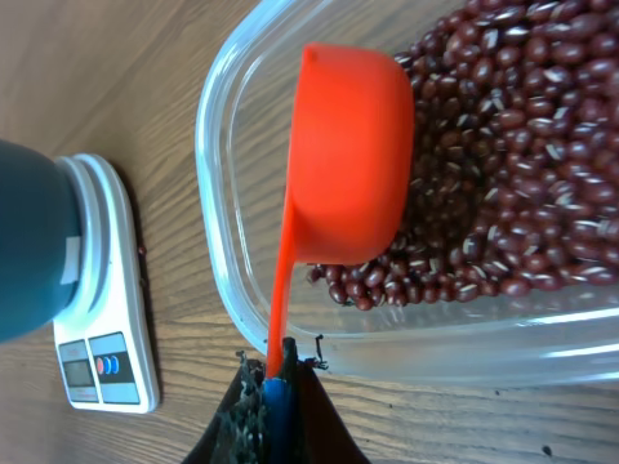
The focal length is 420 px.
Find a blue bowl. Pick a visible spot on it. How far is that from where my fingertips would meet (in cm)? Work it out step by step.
Where the fingertips would meet: pixel (287, 383), depth: about 9.5 cm
Blue bowl: pixel (12, 214), depth: about 26.6 cm
Ahead = object depth - fingertip depth = 26.6 - 9.5 = 17.1 cm
Right of the fingertips: about -17.7 cm
Down from the fingertips: about -4.5 cm
Distance = sqrt(ahead^2 + right^2 + down^2) = sqrt(17.1^2 + (-17.7)^2 + (-4.5)^2) = 25.0 cm
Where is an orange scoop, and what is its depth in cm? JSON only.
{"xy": [352, 120], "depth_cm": 10.7}
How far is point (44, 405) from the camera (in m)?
0.492
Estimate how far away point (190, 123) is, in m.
0.289
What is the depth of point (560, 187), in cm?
11.4
